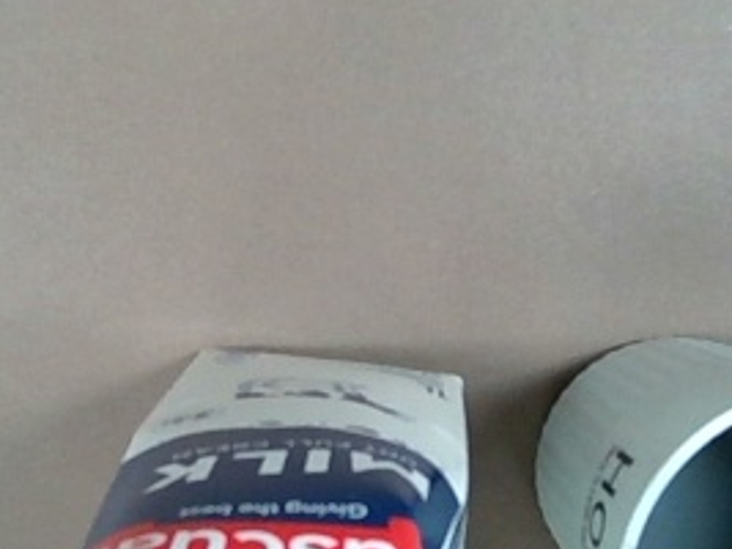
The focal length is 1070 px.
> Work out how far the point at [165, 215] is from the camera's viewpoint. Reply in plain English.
Approximately 30.1cm.
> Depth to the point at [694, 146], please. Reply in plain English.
30.7cm or so.
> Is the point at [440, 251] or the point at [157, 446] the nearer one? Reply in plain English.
The point at [157, 446] is closer.
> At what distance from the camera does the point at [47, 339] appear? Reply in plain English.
Approximately 30.1cm.
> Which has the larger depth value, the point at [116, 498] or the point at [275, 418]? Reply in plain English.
The point at [275, 418] is further away.
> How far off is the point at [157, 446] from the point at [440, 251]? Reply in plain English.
Close to 14.2cm.
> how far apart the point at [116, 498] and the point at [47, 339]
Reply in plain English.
About 15.2cm apart.
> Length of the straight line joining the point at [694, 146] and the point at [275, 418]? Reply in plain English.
Best guess: 17.1cm.
